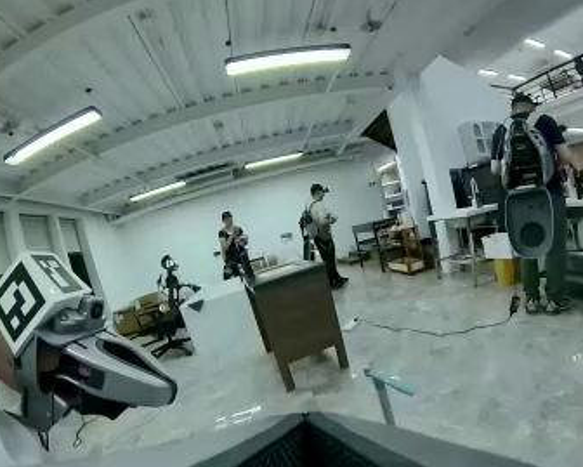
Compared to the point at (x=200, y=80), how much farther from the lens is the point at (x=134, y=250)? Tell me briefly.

238 cm, approximately.

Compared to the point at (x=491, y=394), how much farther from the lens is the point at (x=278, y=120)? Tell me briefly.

352 cm, approximately.

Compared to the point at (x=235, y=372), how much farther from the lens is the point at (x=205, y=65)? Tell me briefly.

63 cm, approximately.

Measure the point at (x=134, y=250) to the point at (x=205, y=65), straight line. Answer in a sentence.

It comes to 413 cm.

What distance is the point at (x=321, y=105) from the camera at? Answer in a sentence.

It's roughly 418 cm from the lens.

